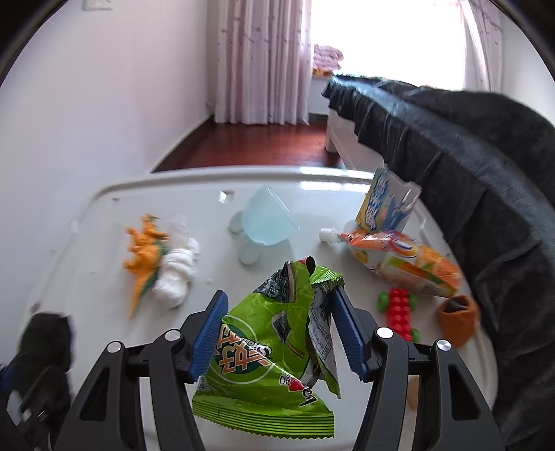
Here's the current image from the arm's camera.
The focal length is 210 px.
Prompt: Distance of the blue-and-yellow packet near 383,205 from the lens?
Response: ~0.224 m

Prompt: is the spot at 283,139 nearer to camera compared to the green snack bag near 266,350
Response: no

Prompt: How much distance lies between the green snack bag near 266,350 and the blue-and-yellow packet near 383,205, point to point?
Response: ~0.207 m

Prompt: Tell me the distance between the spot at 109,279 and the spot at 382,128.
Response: ~0.655 m

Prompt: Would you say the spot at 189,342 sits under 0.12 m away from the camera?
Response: yes

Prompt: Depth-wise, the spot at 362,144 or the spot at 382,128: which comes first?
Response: the spot at 382,128

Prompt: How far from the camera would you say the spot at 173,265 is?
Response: ~0.188 m

